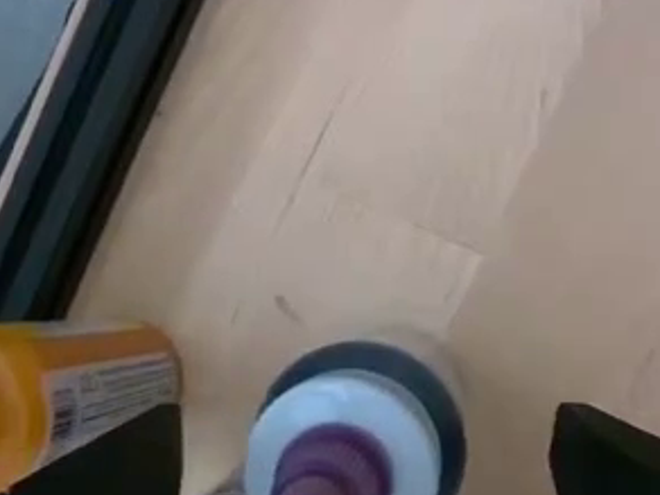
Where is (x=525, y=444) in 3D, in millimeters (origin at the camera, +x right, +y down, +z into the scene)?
(50, 51, 187)

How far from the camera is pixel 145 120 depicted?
213mm

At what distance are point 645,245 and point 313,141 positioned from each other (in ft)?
0.30

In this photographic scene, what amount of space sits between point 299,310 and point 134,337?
0.149 ft

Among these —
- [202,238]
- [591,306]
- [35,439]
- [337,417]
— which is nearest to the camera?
[337,417]

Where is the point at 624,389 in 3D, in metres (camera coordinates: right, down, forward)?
(0.074, 0.036, 0.184)

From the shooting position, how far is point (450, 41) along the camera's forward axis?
20.1 centimetres

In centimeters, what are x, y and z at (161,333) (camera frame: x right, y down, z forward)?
(-4.9, 2.5, 20.8)

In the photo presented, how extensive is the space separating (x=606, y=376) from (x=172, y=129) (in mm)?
137

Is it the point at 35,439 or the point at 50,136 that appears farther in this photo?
the point at 50,136

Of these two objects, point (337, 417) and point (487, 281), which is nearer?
point (337, 417)

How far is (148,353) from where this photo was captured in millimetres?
189

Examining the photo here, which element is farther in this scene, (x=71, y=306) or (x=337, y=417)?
(x=71, y=306)

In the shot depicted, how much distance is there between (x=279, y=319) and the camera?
0.670 feet

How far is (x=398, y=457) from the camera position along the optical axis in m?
0.11

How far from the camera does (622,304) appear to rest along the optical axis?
186mm

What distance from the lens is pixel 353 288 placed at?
20.1 centimetres

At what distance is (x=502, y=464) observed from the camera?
0.19m

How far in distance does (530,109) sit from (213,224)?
91mm

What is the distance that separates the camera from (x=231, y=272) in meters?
0.21

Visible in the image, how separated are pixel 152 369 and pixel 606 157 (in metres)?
0.13

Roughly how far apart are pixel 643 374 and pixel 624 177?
50 millimetres

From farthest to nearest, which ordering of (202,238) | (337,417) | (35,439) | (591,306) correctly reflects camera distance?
(202,238), (591,306), (35,439), (337,417)
